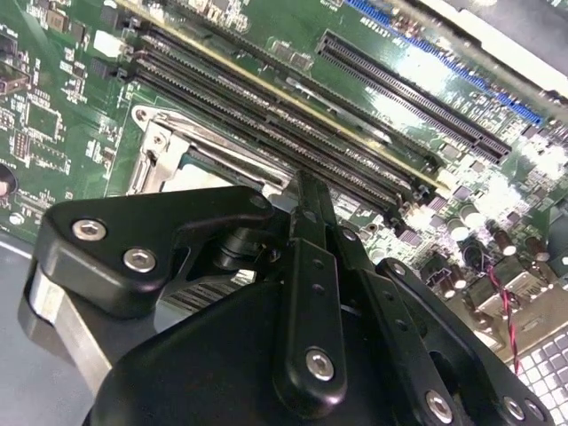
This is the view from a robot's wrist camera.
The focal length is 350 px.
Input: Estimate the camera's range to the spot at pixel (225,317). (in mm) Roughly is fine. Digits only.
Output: 72
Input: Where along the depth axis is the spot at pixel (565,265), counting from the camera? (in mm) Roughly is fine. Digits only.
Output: 166
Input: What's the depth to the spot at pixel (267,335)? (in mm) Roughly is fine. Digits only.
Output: 73
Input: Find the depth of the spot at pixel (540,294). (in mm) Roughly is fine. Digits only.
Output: 173
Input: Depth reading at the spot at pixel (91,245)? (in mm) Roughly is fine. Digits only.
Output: 68
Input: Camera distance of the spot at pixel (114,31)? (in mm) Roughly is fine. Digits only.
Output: 139
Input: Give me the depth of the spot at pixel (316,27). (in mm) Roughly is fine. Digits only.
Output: 139
